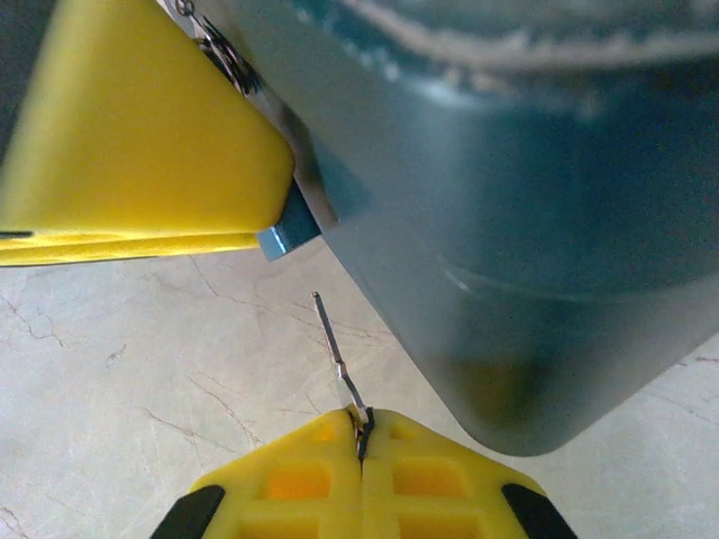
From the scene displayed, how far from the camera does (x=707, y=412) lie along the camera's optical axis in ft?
0.313

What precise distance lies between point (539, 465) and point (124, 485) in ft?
0.453

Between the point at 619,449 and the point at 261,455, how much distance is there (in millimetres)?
81

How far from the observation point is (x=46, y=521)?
0.163 m

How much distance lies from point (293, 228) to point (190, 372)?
0.107 m

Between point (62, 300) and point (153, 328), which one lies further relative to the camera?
point (62, 300)

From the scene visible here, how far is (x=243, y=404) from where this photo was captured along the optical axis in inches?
5.75

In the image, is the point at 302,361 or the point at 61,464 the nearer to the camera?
the point at 302,361

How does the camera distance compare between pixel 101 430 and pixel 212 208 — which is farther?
pixel 101 430

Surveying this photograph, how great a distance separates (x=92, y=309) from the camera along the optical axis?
198mm

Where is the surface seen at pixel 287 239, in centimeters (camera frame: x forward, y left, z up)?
(7.7, 1.2, 0.5)

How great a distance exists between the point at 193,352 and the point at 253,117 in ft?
0.393

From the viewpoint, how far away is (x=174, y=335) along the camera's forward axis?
17.1 centimetres

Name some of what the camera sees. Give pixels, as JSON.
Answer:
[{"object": "dark-blue painted tin", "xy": [528, 202]}, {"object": "thin silver key", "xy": [335, 348]}]

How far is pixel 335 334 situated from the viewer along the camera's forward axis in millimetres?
141

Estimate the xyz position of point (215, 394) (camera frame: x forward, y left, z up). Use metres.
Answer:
(0.152, 0.048, -0.043)

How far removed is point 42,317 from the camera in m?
0.212

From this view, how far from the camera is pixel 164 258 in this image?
0.624 ft
